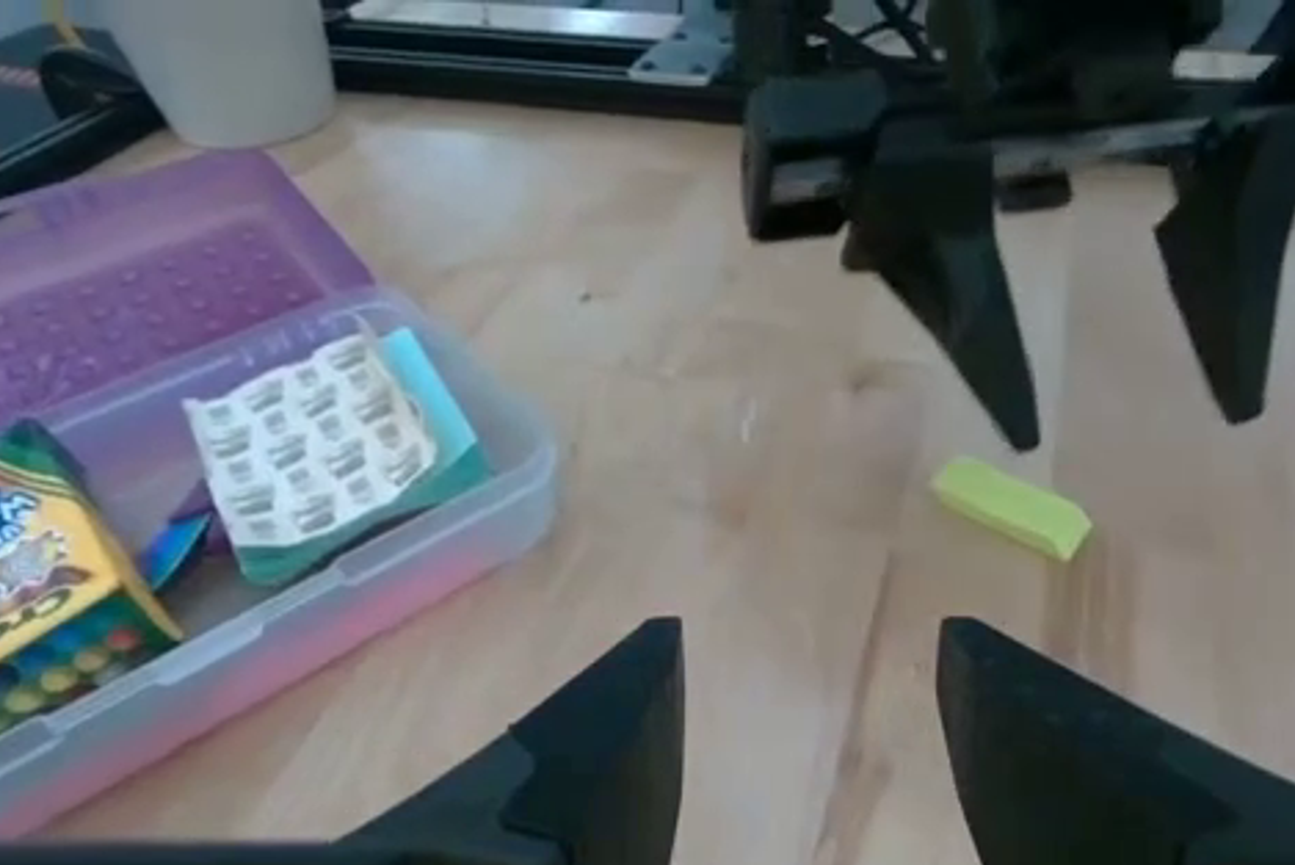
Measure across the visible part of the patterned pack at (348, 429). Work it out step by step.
Physical size ≈ 7.6 cm
Opposite edges: (213, 500), (443, 380)
Size in the image = √((443 − 213)² + (500 − 380)²) = 259 px
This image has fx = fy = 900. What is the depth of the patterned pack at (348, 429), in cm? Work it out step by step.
Depth = focal length × physical size / size in the image = 900 × 7.6 / 259 = 26.4 cm
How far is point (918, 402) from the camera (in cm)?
33.6
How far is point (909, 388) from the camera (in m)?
0.34
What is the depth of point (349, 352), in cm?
29.8
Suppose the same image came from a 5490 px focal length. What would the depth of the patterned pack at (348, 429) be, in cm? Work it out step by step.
Depth = focal length × physical size / size in the image = 5490 × 7.6 / 259 = 161.1 cm
